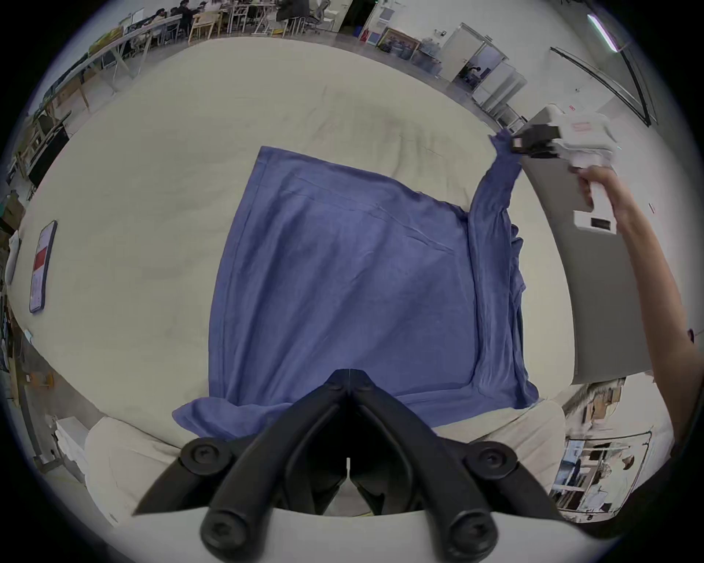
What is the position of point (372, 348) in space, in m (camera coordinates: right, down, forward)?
(0.023, 0.075, 0.229)

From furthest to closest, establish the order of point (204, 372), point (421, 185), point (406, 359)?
point (421, 185)
point (406, 359)
point (204, 372)

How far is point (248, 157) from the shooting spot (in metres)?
0.25

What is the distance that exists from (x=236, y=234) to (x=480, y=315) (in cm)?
37.4

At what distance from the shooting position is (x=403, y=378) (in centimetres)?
23.3

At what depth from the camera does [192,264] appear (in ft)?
0.61

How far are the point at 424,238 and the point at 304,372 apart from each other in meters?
0.25

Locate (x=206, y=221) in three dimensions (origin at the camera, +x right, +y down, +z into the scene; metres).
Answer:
(-0.175, -0.073, 0.204)

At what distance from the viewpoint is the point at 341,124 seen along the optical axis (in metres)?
0.33

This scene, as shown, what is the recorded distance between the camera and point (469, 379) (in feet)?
0.88

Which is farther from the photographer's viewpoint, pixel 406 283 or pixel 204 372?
pixel 406 283

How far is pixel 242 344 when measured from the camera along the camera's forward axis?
182 mm

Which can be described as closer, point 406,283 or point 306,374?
point 306,374

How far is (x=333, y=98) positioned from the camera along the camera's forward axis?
363 millimetres

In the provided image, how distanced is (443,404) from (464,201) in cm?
39.9

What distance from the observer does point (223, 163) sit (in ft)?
0.76

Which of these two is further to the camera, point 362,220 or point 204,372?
point 362,220

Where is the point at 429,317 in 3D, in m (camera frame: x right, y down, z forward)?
(0.105, 0.048, 0.270)

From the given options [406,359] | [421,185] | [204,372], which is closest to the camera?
[204,372]

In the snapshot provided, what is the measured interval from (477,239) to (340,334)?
307 millimetres

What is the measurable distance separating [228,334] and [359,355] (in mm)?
142

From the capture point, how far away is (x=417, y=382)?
9.38 inches

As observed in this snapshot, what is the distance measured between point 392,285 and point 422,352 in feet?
0.32
